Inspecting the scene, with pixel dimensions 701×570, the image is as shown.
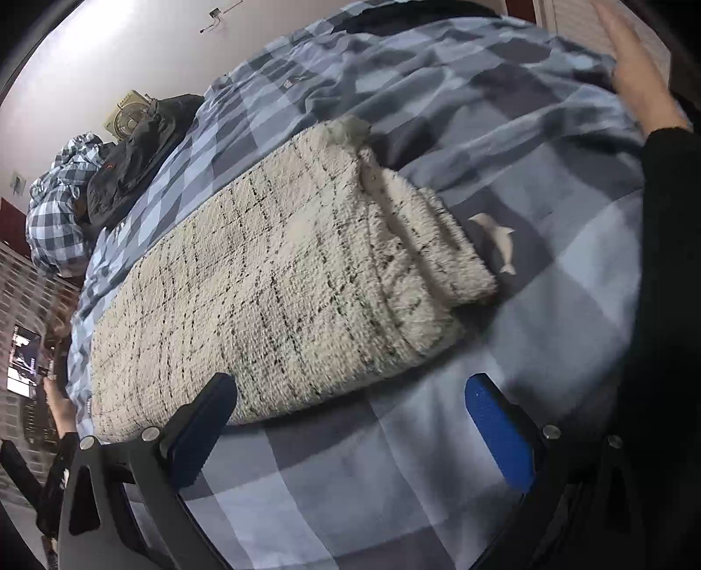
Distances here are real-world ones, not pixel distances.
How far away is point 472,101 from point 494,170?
0.334ft

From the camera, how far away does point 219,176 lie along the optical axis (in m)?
0.315

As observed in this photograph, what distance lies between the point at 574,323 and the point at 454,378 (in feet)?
0.253

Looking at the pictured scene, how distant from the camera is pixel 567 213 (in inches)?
4.94

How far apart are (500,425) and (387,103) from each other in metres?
0.289

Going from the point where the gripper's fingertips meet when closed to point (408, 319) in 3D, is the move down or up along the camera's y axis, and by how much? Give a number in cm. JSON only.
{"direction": "up", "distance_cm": 2.6}

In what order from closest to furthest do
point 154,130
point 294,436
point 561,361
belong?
point 561,361 < point 294,436 < point 154,130

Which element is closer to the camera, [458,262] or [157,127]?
[458,262]

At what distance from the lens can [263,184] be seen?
7.64 inches

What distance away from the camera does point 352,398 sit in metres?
0.149

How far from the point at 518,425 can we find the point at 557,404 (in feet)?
0.225

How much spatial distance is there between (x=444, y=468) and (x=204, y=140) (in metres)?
0.652

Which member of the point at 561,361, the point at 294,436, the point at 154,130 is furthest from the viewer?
the point at 154,130

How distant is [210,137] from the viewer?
0.431 m

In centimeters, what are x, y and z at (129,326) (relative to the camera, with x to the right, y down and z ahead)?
(-22.9, 3.1, 20.7)

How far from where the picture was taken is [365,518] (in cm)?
11.8

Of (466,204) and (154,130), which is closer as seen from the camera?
(466,204)

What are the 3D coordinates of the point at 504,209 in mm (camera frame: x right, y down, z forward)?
(101, -57, 147)

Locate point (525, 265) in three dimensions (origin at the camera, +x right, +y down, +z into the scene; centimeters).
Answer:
(10.3, -1.8, 13.1)

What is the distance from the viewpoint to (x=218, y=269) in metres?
0.183

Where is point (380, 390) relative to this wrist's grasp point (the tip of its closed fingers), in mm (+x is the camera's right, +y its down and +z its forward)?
(16, 16, 15)

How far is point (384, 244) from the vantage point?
0.409 ft

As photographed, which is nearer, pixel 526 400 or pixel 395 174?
pixel 526 400

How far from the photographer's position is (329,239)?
0.439 feet

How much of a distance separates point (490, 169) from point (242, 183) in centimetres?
19.9

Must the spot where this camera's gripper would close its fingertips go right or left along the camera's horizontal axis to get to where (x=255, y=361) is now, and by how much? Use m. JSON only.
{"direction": "left", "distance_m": 0.053}

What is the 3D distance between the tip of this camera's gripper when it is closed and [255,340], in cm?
5.5
